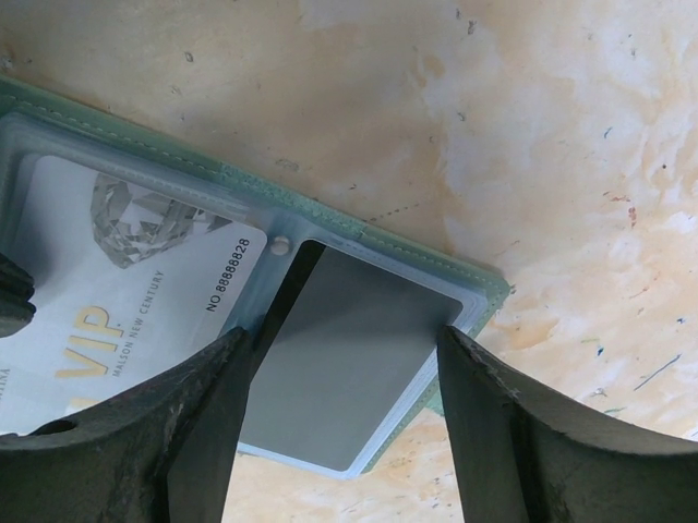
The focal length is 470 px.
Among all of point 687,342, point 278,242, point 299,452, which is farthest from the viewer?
point 687,342

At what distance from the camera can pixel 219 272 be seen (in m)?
0.129

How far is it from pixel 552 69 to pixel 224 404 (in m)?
0.121

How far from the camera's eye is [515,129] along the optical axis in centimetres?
13.2

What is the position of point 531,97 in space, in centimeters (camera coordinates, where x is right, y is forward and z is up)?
(5.0, 12.8, 4.5)

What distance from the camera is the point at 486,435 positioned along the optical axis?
9.4 centimetres

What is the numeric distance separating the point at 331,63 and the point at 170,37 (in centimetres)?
3.7

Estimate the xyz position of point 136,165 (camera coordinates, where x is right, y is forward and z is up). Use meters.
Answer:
(-0.050, 0.111, 0.023)

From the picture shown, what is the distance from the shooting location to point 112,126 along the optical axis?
0.364 ft

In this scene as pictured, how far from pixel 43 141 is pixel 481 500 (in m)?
0.122

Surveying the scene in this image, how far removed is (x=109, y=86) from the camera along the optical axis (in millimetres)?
109

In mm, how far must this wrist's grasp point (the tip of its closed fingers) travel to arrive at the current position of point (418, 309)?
25

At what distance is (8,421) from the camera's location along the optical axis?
14.0 centimetres

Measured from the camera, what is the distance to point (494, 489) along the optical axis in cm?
8.9

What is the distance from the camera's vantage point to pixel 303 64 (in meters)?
0.114

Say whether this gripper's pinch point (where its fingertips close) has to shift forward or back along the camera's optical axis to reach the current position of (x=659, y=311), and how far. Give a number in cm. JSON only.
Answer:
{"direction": "forward", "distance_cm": 3.5}

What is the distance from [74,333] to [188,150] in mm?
59

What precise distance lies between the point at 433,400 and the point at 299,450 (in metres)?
0.055

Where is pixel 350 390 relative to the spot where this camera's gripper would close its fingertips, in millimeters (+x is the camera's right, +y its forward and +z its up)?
(2, 14, -23)

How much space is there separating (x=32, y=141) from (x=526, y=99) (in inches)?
4.80

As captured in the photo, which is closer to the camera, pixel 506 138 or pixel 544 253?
pixel 506 138

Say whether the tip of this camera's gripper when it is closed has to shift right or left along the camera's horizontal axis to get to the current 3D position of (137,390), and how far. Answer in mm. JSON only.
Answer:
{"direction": "left", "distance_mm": 39}

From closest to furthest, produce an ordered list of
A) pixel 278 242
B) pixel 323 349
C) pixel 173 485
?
pixel 173 485 < pixel 278 242 < pixel 323 349

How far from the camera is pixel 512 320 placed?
17.1 cm

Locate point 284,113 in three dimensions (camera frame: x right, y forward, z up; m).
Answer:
(-0.016, 0.119, 0.037)

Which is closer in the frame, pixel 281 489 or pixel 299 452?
pixel 299 452

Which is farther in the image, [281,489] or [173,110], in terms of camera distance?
[281,489]
